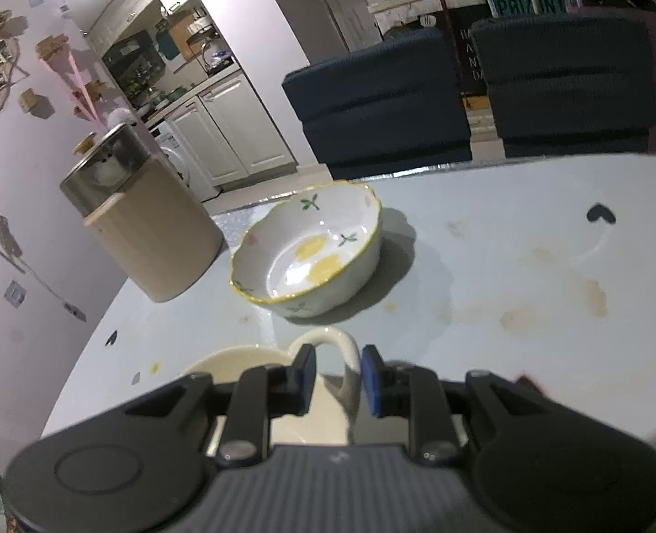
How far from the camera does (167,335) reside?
436 mm

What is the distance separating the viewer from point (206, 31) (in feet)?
6.035

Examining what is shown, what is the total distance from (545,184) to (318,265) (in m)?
0.269

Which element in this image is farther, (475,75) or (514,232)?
(475,75)

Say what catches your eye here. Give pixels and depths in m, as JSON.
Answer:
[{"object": "lemon-print bowl", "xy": [309, 257], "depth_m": 0.381}]

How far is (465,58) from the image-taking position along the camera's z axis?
4.779ft

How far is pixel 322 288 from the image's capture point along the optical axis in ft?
0.915

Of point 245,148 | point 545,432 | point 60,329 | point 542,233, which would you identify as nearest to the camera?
point 545,432

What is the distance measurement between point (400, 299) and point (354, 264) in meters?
0.058

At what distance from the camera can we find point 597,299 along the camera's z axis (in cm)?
20.9

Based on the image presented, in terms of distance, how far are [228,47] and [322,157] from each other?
1.734 metres

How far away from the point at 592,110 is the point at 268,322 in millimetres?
723

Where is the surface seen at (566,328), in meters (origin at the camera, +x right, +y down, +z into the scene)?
(0.179, 0.046, 0.210)

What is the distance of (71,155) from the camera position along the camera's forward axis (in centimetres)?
77.9

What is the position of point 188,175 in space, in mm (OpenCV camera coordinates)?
(-1203, -784, 2715)

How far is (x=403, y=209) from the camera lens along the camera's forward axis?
390mm

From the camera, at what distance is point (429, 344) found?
26.1cm

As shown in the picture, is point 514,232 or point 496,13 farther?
point 496,13
